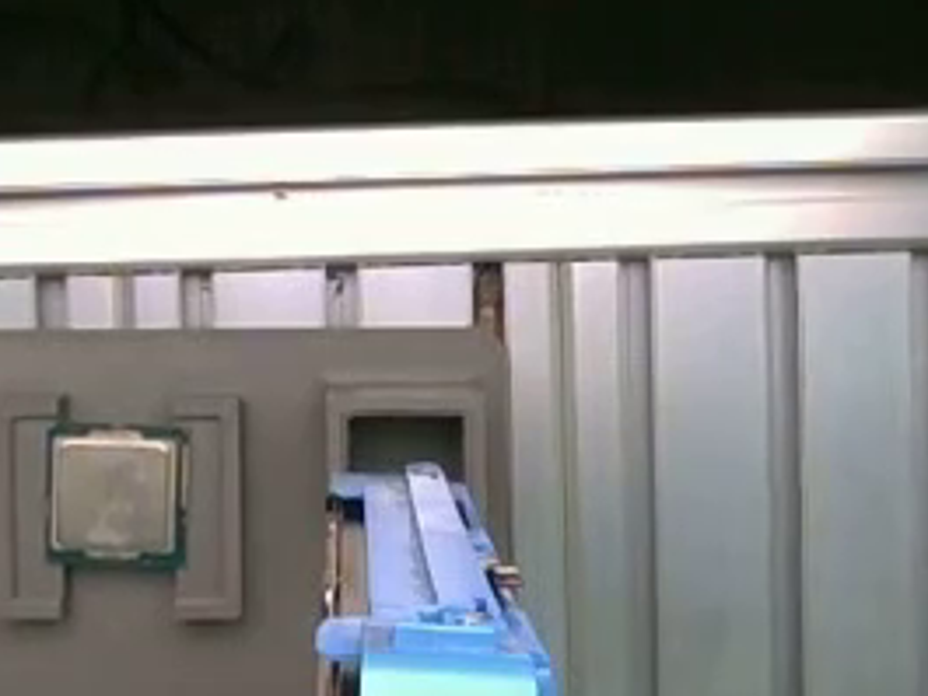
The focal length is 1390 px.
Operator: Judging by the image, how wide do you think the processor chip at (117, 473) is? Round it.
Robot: Around 4 centimeters across.
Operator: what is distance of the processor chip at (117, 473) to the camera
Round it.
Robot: Depth: 36 centimeters.
